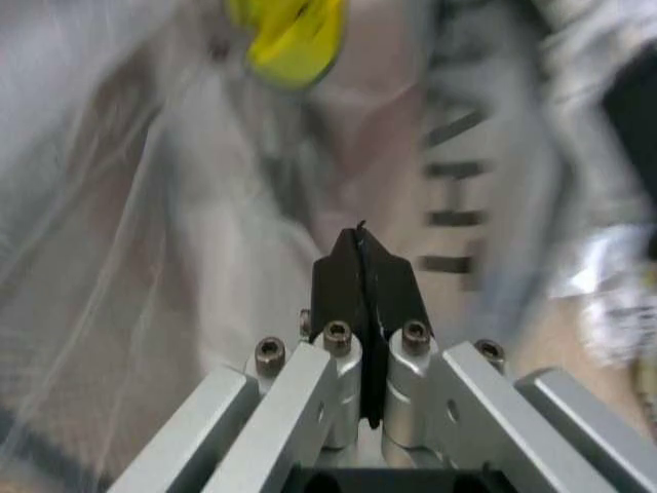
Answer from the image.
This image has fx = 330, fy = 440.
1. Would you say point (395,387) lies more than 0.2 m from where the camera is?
nope
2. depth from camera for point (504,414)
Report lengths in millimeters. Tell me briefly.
Along the camera's viewing axis, point (504,414) is 62 mm out.
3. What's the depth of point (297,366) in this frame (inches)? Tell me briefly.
The camera is separated from point (297,366) by 3.0 in.
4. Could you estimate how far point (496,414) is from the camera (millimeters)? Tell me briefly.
In camera coordinates, point (496,414) has a depth of 62 mm.
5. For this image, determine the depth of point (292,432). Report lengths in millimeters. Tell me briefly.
Looking through the camera, point (292,432) is about 63 mm away.
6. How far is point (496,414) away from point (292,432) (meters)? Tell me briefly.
As the crow flies, point (496,414) to point (292,432) is 0.038 m.
